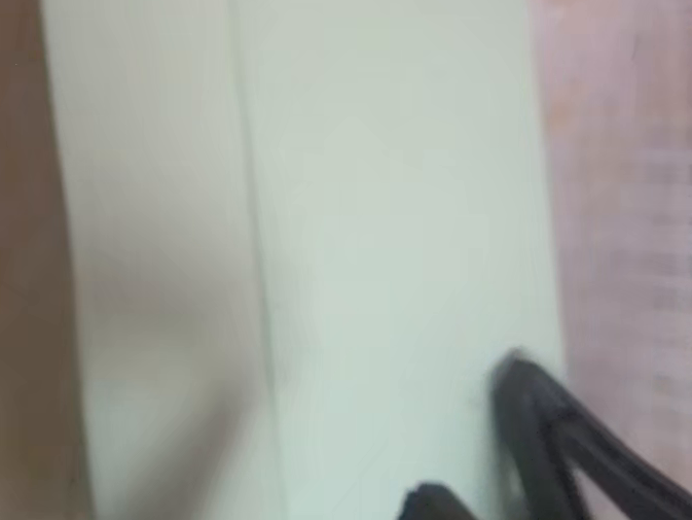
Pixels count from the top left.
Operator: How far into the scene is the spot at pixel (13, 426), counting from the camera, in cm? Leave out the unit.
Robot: 12.7
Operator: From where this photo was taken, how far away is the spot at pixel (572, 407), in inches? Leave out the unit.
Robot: 7.2
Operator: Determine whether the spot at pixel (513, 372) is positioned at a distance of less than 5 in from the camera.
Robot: No.
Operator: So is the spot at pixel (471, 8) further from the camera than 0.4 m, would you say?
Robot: No.
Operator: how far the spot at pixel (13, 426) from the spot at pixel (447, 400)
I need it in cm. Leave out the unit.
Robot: 9.3
